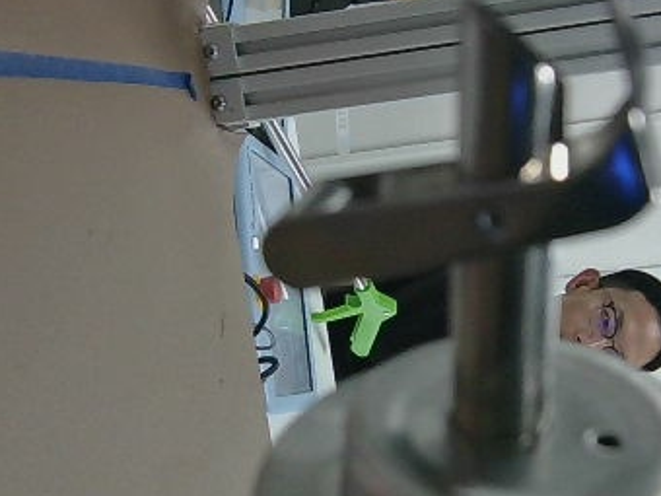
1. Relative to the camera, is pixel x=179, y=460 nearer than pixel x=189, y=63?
yes
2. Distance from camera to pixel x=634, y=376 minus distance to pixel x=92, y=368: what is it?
-246 mm
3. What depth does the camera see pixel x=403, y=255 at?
148 mm
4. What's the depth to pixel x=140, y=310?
463 mm
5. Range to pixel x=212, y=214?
584 mm
